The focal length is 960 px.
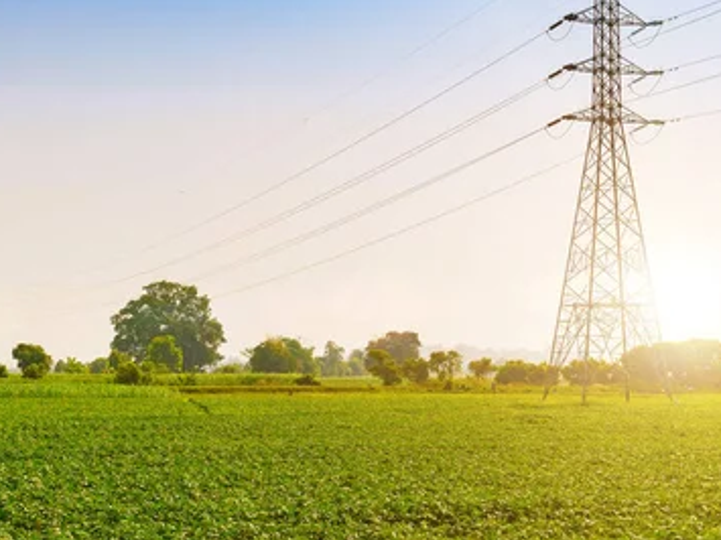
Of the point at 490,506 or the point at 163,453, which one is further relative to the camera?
the point at 163,453

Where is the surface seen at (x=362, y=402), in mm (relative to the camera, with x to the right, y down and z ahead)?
(136, 10248, 73277)

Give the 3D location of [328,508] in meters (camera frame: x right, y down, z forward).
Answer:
(-0.82, 6.02, 23.89)

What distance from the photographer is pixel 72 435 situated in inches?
1676

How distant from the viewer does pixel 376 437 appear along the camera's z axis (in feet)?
141

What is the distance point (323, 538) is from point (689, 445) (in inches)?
971

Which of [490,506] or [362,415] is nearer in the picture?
[490,506]

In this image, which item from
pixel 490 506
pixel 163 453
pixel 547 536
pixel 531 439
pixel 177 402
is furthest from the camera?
pixel 177 402

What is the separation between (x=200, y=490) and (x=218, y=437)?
15.9m

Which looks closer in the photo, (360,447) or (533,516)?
(533,516)

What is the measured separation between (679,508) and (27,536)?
16.3 meters

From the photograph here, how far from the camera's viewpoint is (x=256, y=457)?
34277mm

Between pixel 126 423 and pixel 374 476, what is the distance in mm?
24767

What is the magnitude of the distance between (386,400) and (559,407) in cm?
1517

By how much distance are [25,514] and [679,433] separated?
33.6 meters

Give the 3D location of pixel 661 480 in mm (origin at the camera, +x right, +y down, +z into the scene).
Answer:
(9392, 6607, 30343)

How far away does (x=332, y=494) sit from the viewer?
85.6 ft

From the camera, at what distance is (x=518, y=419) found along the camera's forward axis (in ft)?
179

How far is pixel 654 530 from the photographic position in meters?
21.6

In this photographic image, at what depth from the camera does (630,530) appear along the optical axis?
21812 millimetres

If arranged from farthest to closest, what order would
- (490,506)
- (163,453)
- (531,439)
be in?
(531,439) → (163,453) → (490,506)

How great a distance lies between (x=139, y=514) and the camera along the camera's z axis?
22353 millimetres

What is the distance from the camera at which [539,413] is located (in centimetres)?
5997
